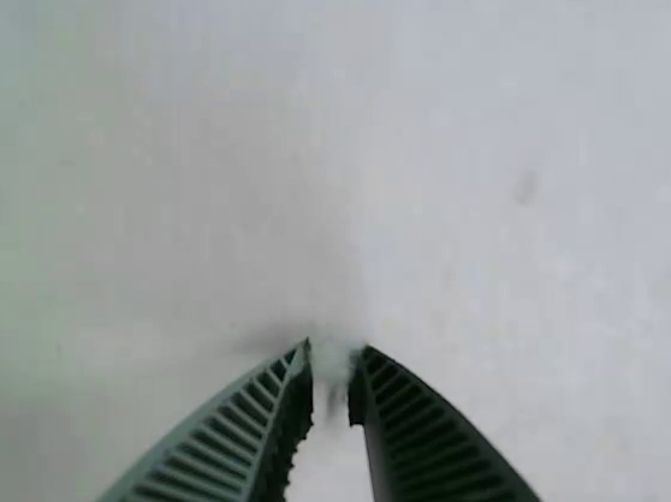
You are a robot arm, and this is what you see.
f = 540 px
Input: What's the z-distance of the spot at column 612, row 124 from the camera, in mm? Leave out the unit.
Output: 126
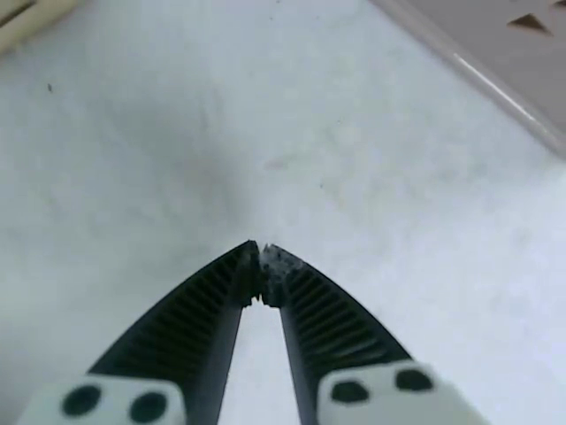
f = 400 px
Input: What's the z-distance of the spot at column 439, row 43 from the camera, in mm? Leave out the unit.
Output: 156
